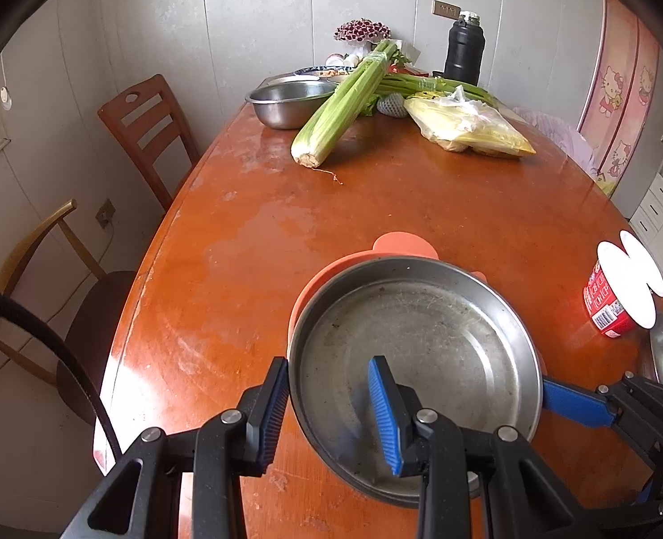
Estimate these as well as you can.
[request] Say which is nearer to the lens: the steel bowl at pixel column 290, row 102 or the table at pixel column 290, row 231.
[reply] table
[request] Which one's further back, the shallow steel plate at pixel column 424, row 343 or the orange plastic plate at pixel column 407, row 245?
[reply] orange plastic plate
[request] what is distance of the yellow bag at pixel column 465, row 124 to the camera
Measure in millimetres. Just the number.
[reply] 329
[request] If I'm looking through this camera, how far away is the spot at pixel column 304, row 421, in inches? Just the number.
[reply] 4.1
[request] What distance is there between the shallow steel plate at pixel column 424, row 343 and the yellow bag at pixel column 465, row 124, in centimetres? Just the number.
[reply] 34.7
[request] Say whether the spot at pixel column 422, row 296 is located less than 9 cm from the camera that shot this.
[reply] No
